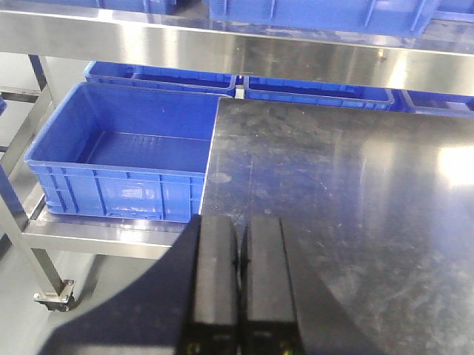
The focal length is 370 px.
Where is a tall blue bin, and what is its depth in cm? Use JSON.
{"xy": [394, 18], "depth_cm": 45.9}
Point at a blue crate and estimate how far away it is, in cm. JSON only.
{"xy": [121, 151], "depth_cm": 104.3}
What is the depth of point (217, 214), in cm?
38.2
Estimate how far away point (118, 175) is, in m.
0.775
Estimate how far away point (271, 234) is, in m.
0.108
